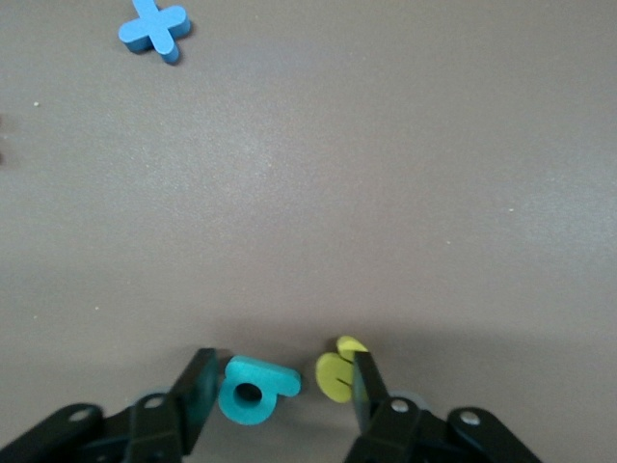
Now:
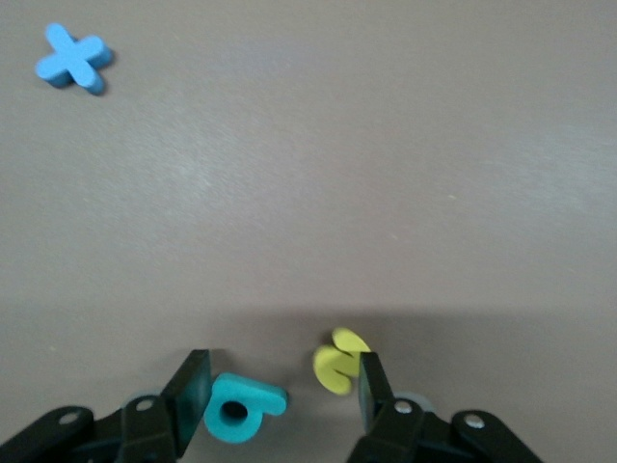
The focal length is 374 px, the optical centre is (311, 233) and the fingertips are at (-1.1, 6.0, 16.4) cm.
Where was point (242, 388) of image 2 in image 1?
[256, 370]
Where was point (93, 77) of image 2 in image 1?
[171, 46]
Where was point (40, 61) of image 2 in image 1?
[124, 24]
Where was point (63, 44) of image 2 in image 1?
[147, 10]
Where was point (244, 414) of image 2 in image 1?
[258, 396]
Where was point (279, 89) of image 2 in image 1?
[351, 80]
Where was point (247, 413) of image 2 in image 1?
[261, 395]
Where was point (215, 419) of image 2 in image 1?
[229, 401]
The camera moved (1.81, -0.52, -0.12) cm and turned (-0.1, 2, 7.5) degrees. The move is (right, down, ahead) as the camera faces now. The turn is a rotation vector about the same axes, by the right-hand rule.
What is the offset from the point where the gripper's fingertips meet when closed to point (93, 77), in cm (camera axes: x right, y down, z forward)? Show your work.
In image 1: (171, 46)
Lens distortion: small
With the camera's turn undone = (171, 46) rotated by (0.1, -2, -7.5) degrees = (132, 63)
Disparity in x = 132 - 93 = 39 px
Pixels from centre = 132 - 311 = -179 px
Depth = (focal length * move right - pixels from centre * move ahead) / disparity = (374 * 1.81 - (-179) * (-0.12)) / 39 = (676.94 - 21.48) / 39 = 655.46 / 39 = 16.8 cm
Right of the camera = (x - centre x) * depth / focal length = (93 - 311) * 16.8 / 374 = -9.8 cm
Down from the camera = (y - centre y) * depth / focal length = (77 - 233) * 16.8 / 374 = -7.0 cm
From the fingertips = (right, down, depth) - fingertips = (-9.8, -7.0, 16.8) - (-1.1, 6.0, 16.4) = (-8.7, -13.0, 0.4) cm
If I closed now, would that point be between the fingertips? no
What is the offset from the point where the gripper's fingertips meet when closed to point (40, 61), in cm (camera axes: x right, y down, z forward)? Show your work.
In image 1: (124, 24)
Lens distortion: small
With the camera's turn undone = (124, 24) rotated by (0.1, -2, -7.5) degrees = (81, 47)
Disparity in x = 81 - 40 = 41 px
Pixels from centre = 81 - 311 = -230 px
Depth = (focal length * move right - pixels from centre * move ahead) / disparity = (374 * 1.81 - (-230) * (-0.12)) / 41 = (676.94 - 27.6) / 41 = 649.34 / 41 = 15.8 cm
Right of the camera = (x - centre x) * depth / focal length = (40 - 311) * 15.8 / 374 = -11.4 cm
Down from the camera = (y - centre y) * depth / focal length = (61 - 233) * 15.8 / 374 = -7.3 cm
From the fingertips = (right, down, depth) - fingertips = (-11.4, -7.3, 15.8) - (-1.1, 6.0, 16.4) = (-10.3, -13.3, -0.6) cm
If I closed now, would that point be between the fingertips? no
